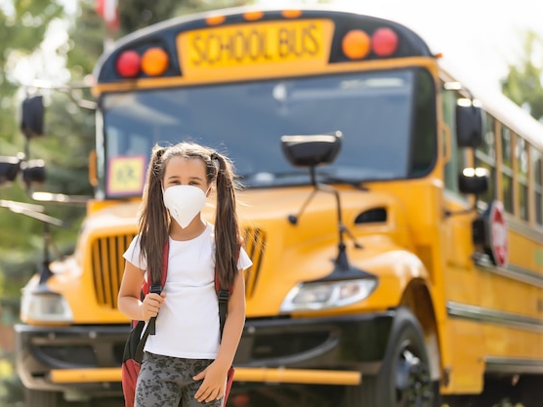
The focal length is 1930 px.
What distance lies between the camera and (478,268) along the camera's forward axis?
34.0 feet

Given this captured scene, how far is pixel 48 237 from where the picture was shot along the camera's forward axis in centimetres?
986

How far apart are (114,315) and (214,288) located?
3.62 meters

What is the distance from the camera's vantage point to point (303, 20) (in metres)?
9.63

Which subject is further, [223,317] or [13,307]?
[13,307]

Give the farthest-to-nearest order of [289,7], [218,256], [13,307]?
[13,307], [289,7], [218,256]

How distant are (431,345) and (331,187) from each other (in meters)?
1.10

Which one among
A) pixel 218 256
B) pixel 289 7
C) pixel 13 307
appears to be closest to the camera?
pixel 218 256

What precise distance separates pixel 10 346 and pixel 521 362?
36272mm

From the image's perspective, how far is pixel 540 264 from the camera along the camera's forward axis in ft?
42.4

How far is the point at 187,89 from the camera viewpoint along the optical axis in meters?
9.89

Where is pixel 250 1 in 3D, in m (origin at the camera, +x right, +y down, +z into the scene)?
(-0.29, -2.79, 26.59)

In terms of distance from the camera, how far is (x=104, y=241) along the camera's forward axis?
876cm

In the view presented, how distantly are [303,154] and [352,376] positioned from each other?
953 millimetres

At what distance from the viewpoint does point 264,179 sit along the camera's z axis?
939 cm

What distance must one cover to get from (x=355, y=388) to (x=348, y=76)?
1938mm

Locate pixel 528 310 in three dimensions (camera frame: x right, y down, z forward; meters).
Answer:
(1.63, 0.68, 12.22)

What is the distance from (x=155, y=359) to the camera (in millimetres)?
5039

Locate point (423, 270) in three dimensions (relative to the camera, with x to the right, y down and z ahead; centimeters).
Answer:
(69, 30, 870)

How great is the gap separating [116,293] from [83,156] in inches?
496

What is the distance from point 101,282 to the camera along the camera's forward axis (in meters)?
8.74

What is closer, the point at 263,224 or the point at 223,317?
the point at 223,317

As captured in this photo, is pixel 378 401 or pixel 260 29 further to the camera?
pixel 260 29
